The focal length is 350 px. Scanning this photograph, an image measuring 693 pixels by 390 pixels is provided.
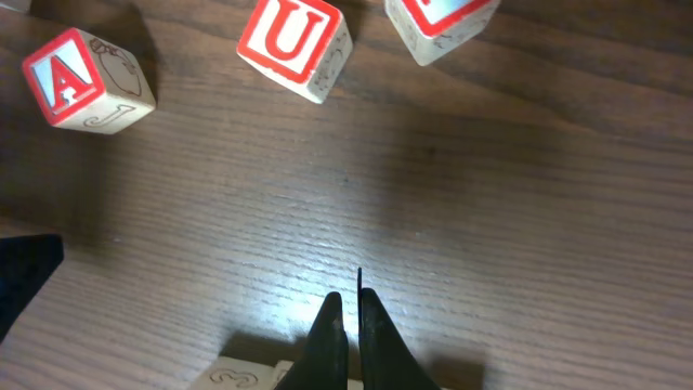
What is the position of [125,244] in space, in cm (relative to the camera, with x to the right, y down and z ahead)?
(-10.6, 2.5, 17.0)

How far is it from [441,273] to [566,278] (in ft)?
0.163

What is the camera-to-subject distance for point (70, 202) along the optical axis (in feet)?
0.570

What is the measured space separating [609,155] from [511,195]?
4.0cm

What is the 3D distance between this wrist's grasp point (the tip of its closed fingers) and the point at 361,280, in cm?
5.8

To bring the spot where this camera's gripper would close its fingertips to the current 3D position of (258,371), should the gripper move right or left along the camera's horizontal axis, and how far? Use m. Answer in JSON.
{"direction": "left", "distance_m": 0.038}

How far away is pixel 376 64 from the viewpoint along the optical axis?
0.487 ft

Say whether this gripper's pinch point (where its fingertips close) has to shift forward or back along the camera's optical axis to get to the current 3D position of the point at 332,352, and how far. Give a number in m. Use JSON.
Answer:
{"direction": "back", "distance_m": 0.030}

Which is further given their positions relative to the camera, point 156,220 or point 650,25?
point 156,220

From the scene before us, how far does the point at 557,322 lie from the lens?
14.3 centimetres

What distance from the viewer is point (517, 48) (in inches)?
5.51

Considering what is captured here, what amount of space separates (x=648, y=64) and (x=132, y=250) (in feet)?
0.772

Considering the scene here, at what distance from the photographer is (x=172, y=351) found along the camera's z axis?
0.169 m

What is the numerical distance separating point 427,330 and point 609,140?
0.348 feet

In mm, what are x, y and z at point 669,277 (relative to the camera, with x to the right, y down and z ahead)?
(127, 33, 136)

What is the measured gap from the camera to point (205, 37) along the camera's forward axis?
0.523ft

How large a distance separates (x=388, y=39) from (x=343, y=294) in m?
0.111

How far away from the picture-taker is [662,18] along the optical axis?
5.20 inches

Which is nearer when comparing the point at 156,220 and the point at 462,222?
the point at 462,222

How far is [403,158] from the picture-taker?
14.9cm

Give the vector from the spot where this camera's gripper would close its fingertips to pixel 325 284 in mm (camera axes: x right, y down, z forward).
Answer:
(-8, 6, 62)

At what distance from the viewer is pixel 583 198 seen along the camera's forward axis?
139 mm

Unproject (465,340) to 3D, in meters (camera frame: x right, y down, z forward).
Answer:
(0.052, 0.062, 0.148)

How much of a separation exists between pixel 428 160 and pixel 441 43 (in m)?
0.045
